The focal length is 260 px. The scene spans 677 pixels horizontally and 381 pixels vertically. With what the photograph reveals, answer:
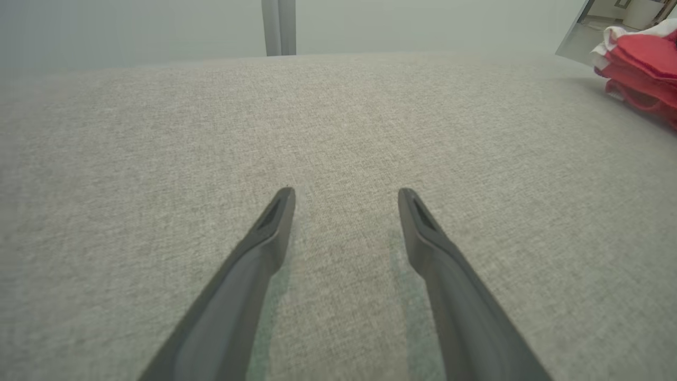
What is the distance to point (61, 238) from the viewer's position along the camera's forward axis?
3.76 inches

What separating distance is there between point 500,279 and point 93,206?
0.580ft

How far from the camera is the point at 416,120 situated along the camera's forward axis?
0.19m

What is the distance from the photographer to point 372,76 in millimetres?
243

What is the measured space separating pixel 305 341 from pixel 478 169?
0.13 metres

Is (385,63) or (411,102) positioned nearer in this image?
(411,102)

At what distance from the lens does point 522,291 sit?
105 mm

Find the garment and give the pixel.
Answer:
(642, 74)

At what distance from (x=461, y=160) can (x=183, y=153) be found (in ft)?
0.53

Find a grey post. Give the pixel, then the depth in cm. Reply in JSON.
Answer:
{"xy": [278, 26], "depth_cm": 49.8}

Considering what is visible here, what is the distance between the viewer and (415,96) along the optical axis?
0.715 feet

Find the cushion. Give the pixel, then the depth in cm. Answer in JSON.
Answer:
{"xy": [158, 132], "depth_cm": 14.7}

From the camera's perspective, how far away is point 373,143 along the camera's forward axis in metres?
0.16

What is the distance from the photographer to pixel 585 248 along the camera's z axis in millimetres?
123

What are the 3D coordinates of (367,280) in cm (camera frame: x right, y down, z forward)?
(1.2, 3.8, 9.9)

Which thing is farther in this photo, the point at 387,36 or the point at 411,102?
the point at 387,36

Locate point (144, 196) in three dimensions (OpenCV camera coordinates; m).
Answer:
(-0.088, 0.006, 0.115)

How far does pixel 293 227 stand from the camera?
0.11 metres

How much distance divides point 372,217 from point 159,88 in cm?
18.3
